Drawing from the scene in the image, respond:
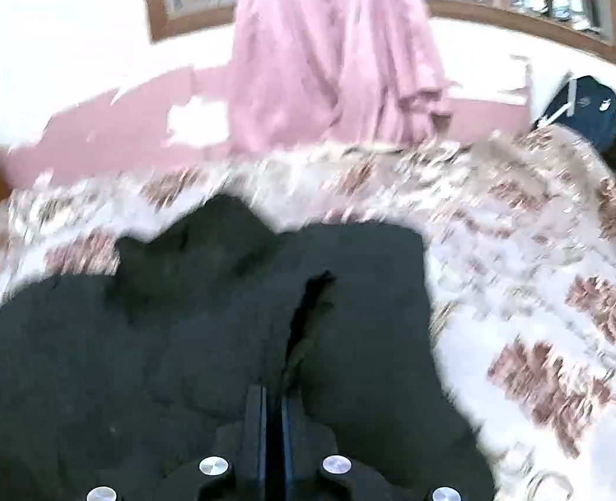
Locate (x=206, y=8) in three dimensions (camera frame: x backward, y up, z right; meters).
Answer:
(-0.934, 0.793, -0.290)

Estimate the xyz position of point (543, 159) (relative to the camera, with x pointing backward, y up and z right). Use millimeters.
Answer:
(-802, 266, 640)

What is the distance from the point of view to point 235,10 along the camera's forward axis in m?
0.94

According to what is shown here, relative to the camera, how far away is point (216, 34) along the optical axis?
3.207 feet

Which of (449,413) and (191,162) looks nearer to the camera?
(449,413)

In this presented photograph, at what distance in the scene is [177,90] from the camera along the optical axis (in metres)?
1.07

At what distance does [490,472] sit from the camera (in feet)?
0.54

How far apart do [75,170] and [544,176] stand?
1.58 m

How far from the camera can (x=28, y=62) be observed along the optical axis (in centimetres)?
95.4

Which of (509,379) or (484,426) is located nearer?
(484,426)

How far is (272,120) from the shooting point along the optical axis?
1.07 metres

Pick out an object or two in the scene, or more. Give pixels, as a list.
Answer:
- blue backpack (584, 102)
- coat (100, 376)

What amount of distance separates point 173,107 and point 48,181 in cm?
66.1

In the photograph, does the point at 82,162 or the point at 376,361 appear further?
the point at 82,162

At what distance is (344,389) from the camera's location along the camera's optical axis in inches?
8.16

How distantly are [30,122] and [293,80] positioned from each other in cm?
106.4

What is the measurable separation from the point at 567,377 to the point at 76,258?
0.71m

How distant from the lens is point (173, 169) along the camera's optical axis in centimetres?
119.0
